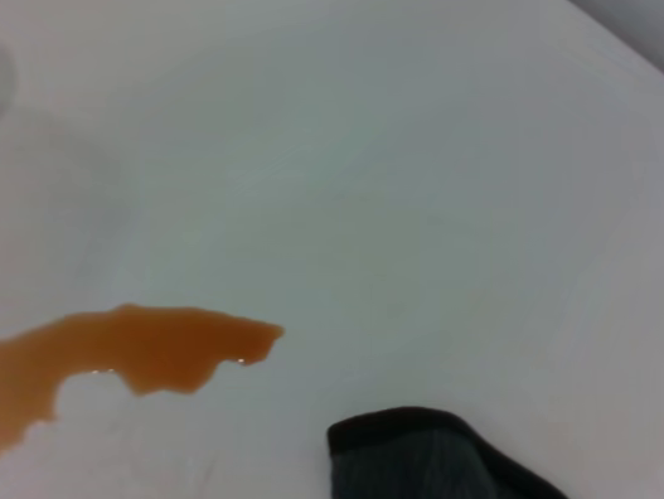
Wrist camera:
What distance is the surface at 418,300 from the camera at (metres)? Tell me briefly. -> The surface at 418,300 sits 0.279 metres from the camera.
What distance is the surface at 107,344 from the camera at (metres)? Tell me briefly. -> The surface at 107,344 sits 0.256 metres from the camera.
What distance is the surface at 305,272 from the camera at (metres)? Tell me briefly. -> The surface at 305,272 sits 0.279 metres from the camera.
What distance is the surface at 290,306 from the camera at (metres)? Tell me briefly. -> The surface at 290,306 sits 0.271 metres from the camera.
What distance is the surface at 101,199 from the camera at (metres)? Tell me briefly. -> The surface at 101,199 sits 0.285 metres from the camera.
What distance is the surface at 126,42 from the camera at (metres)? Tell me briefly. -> The surface at 126,42 sits 0.330 metres from the camera.
